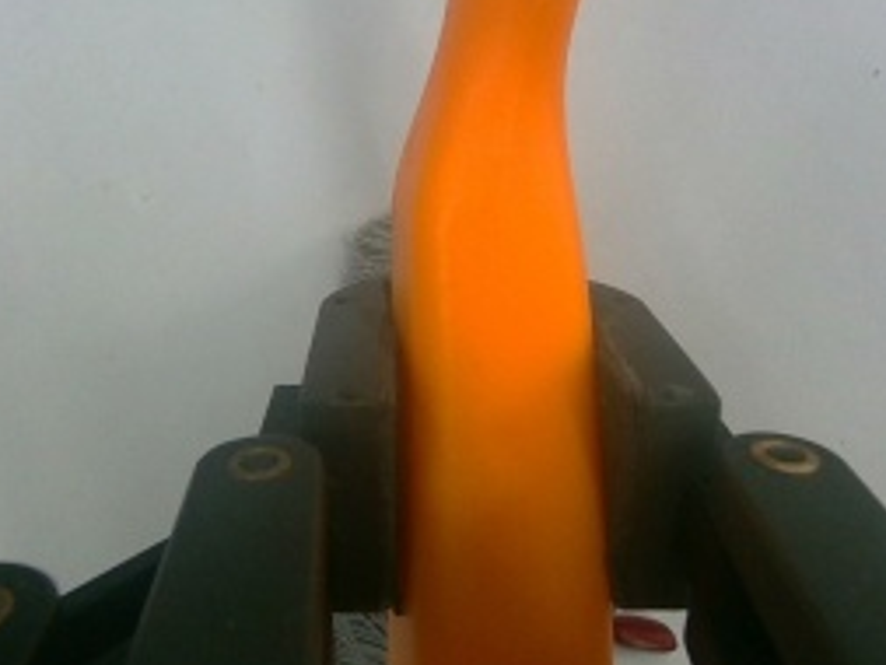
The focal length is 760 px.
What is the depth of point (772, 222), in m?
0.164
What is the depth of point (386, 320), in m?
0.096
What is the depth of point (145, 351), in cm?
15.2
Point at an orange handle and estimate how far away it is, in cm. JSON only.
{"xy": [499, 635], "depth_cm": 8.0}
